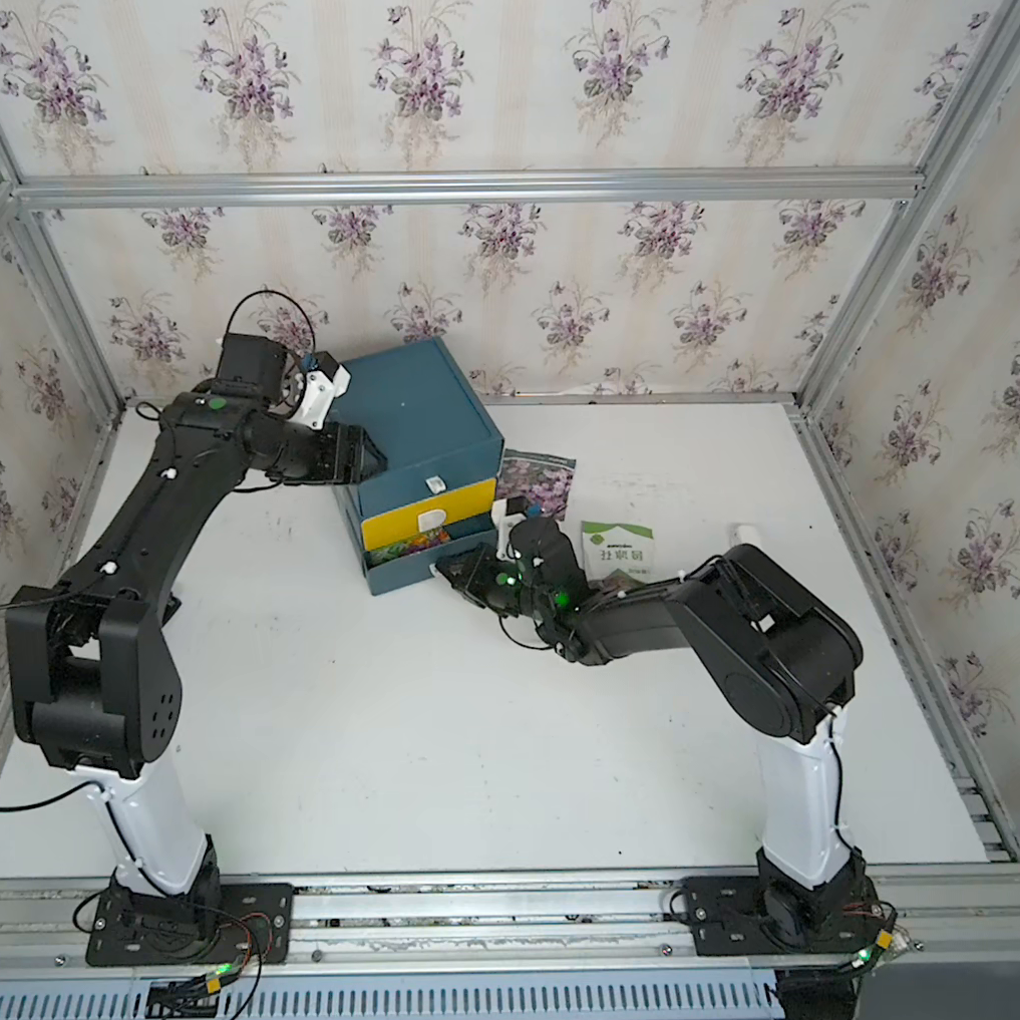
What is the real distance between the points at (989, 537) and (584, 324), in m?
0.606
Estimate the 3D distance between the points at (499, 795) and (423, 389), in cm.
49.1
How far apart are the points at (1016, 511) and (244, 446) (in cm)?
87.9
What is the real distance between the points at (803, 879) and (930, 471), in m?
0.629
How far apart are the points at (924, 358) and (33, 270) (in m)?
1.241
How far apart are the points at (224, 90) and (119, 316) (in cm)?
40.0
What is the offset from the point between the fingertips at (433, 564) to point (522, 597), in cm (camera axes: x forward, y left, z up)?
-12.9, -10.2, -2.1
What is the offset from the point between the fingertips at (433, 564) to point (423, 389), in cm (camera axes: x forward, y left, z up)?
-3.5, 1.3, 22.7
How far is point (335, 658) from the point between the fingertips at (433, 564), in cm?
23.6
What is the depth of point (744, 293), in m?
1.136
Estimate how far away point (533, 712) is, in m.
0.898
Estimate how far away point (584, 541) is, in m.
1.040
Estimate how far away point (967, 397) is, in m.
0.931
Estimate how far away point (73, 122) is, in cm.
90.7
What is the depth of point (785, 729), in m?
0.525
